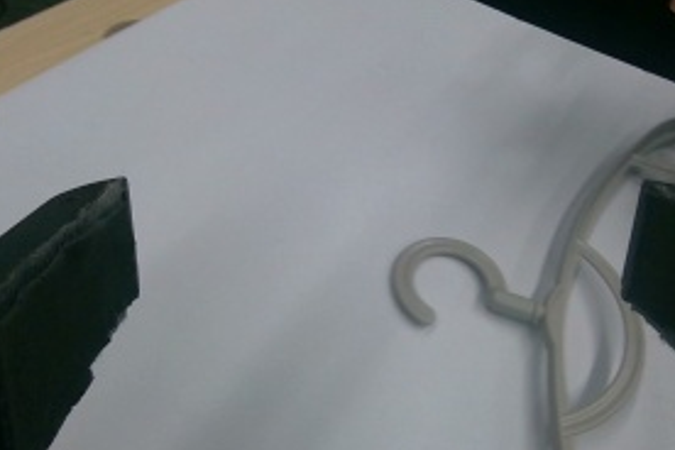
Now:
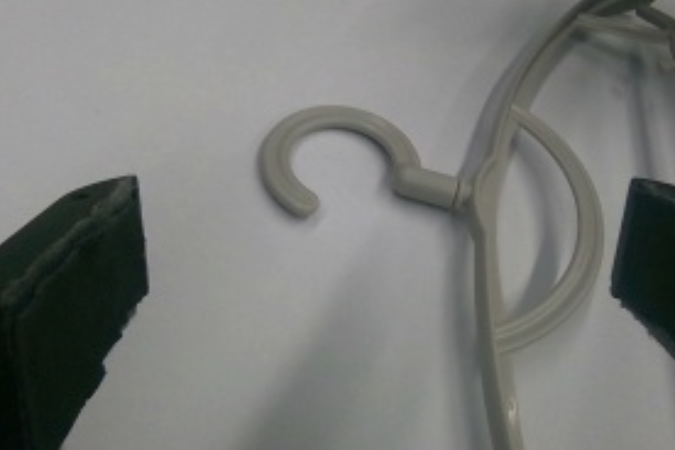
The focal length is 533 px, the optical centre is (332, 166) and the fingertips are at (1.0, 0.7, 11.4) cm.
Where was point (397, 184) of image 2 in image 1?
[490, 303]
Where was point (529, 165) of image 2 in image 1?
[589, 291]
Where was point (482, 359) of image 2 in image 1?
[552, 439]
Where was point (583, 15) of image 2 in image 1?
[636, 155]
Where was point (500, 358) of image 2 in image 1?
[565, 439]
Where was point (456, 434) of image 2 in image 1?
out of view
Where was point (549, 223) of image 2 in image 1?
[604, 340]
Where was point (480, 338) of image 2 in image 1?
[551, 423]
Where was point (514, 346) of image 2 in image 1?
[576, 431]
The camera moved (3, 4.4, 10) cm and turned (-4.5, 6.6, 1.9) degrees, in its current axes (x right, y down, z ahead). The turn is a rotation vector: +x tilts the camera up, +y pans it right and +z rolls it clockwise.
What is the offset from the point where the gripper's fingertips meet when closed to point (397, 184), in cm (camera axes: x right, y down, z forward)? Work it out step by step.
In image 1: (490, 303)
Lens distortion: small
Corrected for the turn = (490, 303) rotated by (4.5, -6.6, -1.9) degrees = (427, 252)
Parallax in y = 252 - 184 = 68 px
Pixels from centre = 252 - 166 = 86 px
Depth = (focal length · move down - pixels from centre · move ahead) / parallax = (533 · 4.4 - 86 · 10) / 68 = (2345.2 - 860) / 68 = 1485.2 / 68 = 21.8 cm
Right of the camera = (x - centre x) · depth / focal length = (397 - 332) · 21.8 / 533 = 2.7 cm
Down from the camera = (y - centre y) · depth / focal length = (184 - 166) · 21.8 / 533 = 0.7 cm
From the fingertips = (right, down, depth) - fingertips = (2.7, 0.7, 21.8) - (1.0, 0.7, 11.4) = (1.7, 0.0, 10.4) cm
If I closed now, would that point be between the fingertips? no
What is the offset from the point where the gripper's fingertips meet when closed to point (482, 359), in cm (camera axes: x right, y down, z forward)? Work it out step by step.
In image 1: (552, 439)
Lens distortion: small, but there's too little parallax to triangulate reliably
Depth by eye ≈ 17.8 cm
Right of the camera = (x - centre x) · depth / focal length = (482 - 332) · 17.8 / 533 = 5.0 cm
Down from the camera = (y - centre y) · depth / focal length = (359 - 166) · 17.8 / 533 = 6.4 cm
From the fingertips = (right, down, depth) - fingertips = (5.0, 6.4, 17.8) - (1.0, 0.7, 11.4) = (4.0, 5.7, 6.4) cm
If I closed now, would that point be between the fingertips? no
